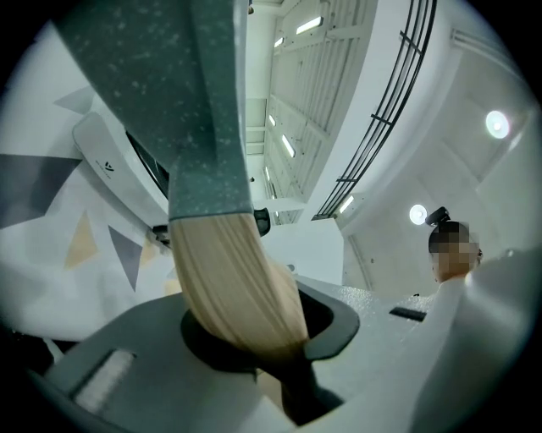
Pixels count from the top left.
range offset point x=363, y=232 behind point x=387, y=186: 1.75m
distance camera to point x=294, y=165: 3.83m
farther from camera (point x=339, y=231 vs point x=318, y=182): Point x=339, y=231
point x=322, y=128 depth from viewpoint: 2.19m
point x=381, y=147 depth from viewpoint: 1.91m
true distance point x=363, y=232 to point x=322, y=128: 4.53m
